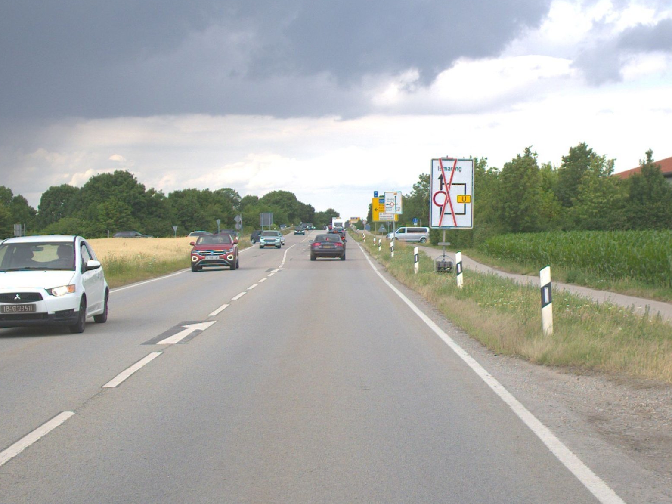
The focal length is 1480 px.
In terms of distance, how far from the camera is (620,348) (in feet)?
51.6

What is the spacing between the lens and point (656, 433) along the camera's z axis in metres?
11.0

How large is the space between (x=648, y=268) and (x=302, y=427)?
1367 inches

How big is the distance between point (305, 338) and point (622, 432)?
31.5ft

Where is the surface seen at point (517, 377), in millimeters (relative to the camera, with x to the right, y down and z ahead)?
(1861, 1280, 15147)

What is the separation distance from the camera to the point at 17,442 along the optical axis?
1052 cm

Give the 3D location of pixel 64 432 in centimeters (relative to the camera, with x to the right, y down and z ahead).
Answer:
(-203, 134, 1102)

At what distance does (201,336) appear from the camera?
20597 millimetres

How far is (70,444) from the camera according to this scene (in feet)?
34.2

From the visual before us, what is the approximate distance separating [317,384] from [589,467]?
5273mm

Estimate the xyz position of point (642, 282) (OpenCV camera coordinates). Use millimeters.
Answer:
(8370, 830, 40284)

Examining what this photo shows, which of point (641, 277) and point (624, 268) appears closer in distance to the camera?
point (641, 277)

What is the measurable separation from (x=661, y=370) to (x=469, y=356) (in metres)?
3.93

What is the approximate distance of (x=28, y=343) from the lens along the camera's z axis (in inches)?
796

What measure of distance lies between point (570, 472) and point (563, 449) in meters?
0.98

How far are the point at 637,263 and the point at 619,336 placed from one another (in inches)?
1189

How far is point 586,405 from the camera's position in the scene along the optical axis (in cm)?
1282

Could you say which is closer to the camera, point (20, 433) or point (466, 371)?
point (20, 433)

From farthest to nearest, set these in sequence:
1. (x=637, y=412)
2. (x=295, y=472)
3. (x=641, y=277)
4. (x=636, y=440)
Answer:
1. (x=641, y=277)
2. (x=637, y=412)
3. (x=636, y=440)
4. (x=295, y=472)

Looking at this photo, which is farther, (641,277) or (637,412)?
(641,277)

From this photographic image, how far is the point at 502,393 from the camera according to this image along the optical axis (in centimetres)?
1369

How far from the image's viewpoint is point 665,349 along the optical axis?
15848 millimetres

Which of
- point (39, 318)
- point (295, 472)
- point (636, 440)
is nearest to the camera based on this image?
point (295, 472)
